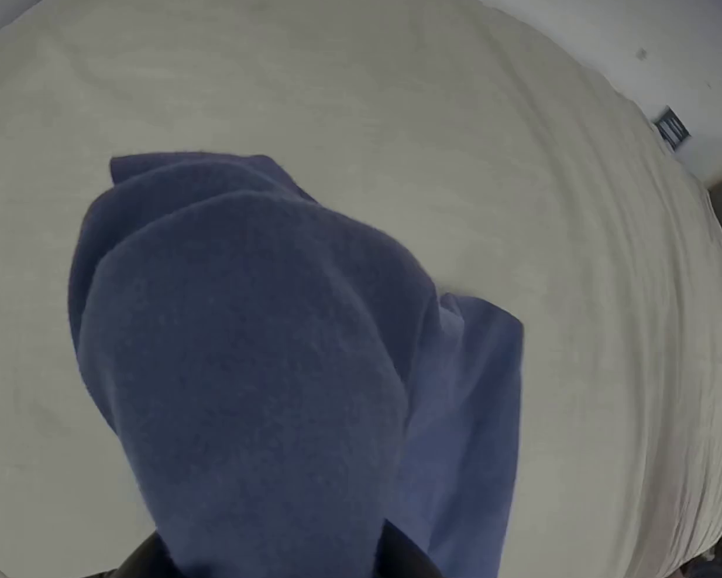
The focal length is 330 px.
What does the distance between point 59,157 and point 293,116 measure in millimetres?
190

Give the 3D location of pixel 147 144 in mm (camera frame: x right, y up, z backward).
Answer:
(-150, 117, -200)

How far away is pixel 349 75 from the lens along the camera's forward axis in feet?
0.911

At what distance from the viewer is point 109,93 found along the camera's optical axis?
0.672 feet

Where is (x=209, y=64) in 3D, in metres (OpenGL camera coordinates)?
(-0.119, 0.212, -0.239)

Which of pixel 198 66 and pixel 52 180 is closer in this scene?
pixel 52 180

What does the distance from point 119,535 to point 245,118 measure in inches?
12.04

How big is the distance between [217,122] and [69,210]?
0.127 metres

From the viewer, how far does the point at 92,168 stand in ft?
0.596

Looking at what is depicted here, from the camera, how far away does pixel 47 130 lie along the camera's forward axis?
17.8 cm

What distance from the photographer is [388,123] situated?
0.273m

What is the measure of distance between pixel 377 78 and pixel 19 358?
372mm

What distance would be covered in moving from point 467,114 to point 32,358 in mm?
433

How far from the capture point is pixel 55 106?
0.613 feet

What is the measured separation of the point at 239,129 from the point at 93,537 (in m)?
0.302

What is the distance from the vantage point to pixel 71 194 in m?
0.171

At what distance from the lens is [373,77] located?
0.287 m

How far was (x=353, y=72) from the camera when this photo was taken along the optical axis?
281mm

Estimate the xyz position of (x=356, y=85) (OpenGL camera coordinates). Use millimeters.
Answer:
(5, 187, -275)
